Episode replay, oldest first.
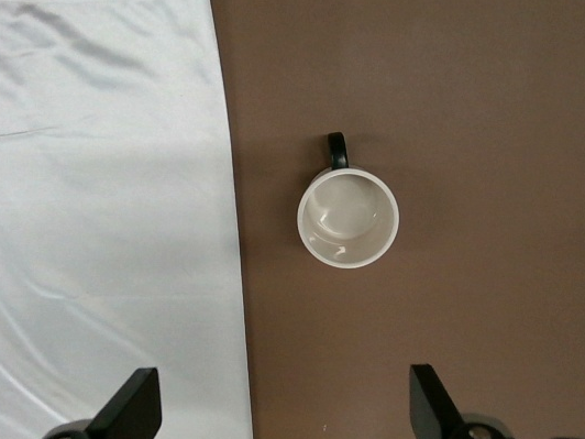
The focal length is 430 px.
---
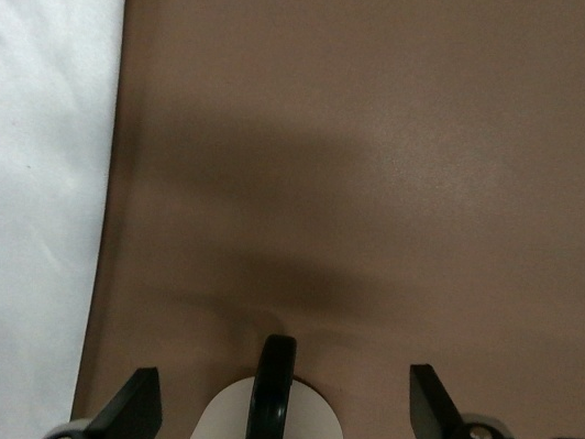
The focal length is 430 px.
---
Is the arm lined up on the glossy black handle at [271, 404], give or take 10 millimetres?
no

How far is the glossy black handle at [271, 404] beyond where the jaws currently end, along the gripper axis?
20 millimetres

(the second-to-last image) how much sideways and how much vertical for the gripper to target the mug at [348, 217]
53 millimetres right, 23 millimetres up

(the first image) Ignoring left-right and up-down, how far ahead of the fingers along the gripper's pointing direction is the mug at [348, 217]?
321 millimetres

